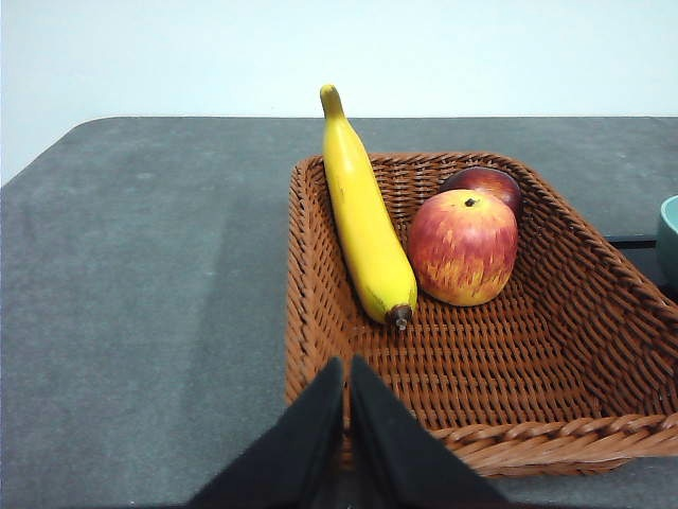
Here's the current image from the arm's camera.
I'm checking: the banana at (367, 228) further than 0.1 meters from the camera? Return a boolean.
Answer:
True
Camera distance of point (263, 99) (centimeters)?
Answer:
72.4 centimeters.
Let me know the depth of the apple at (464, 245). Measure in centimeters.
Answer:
29.0 centimeters.
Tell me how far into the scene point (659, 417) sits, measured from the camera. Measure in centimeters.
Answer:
18.8 centimeters.
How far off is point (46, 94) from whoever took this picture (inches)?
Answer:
27.2 inches.
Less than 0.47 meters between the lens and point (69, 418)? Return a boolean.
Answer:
True
